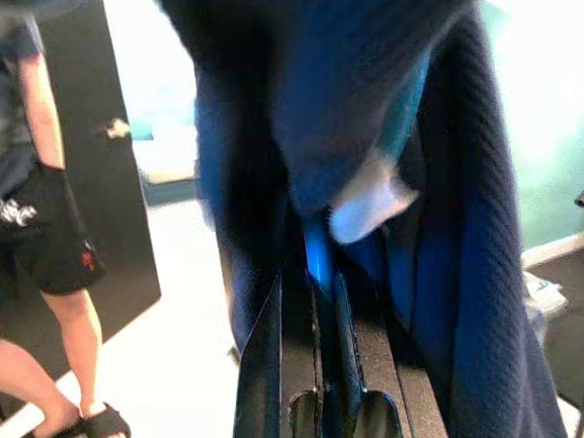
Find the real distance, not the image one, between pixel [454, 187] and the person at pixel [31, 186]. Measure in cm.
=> about 100.8 centimetres
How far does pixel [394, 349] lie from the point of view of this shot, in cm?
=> about 7.2 centimetres
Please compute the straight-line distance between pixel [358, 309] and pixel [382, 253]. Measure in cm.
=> about 1.6 centimetres
